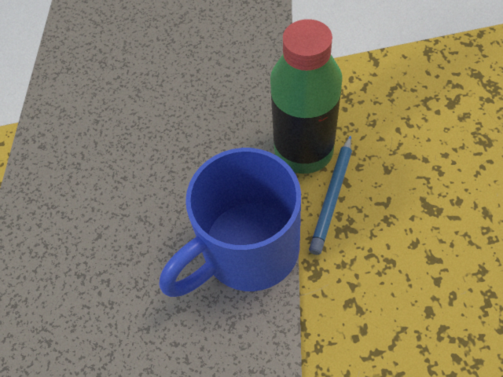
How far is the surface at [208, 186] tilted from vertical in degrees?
0 deg.

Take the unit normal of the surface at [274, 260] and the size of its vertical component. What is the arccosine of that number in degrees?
90 deg.

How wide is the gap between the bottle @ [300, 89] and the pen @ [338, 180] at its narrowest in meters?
0.004 metres.

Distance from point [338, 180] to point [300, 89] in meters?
0.095 metres.

